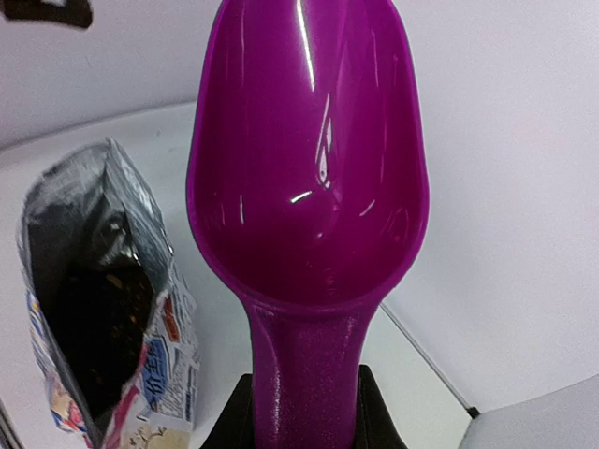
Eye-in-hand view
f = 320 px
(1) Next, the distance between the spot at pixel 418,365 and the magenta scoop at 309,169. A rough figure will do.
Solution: The estimated distance from the magenta scoop at 309,169 to the spot at pixel 418,365 is 70 centimetres.
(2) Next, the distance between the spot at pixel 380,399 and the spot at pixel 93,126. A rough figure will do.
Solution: The estimated distance from the spot at pixel 93,126 to the spot at pixel 380,399 is 77 centimetres.
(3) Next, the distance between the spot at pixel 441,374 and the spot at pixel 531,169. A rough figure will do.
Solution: The estimated distance from the spot at pixel 531,169 to the spot at pixel 441,374 is 50 centimetres.
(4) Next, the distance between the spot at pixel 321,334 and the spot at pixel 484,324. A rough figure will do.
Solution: The estimated distance from the spot at pixel 484,324 to the spot at pixel 321,334 is 66 centimetres.
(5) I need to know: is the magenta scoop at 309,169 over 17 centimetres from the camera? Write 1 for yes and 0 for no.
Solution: 0
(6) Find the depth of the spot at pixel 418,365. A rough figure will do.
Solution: The estimated depth of the spot at pixel 418,365 from the camera is 64 centimetres.
